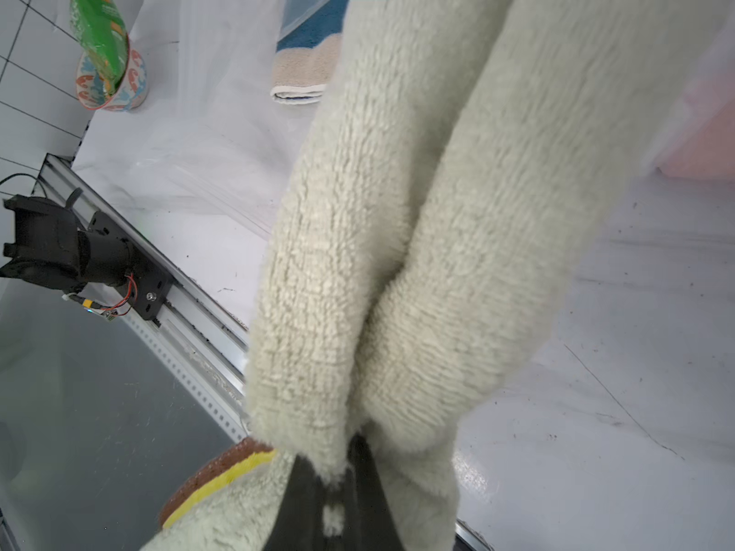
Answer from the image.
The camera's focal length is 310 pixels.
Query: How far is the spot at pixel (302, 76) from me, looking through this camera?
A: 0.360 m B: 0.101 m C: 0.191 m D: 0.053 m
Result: A
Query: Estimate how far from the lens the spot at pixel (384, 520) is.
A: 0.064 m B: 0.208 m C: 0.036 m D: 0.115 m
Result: A
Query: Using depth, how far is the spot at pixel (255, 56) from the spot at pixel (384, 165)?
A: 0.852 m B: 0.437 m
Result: B
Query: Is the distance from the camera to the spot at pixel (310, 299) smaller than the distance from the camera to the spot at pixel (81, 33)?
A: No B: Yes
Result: B
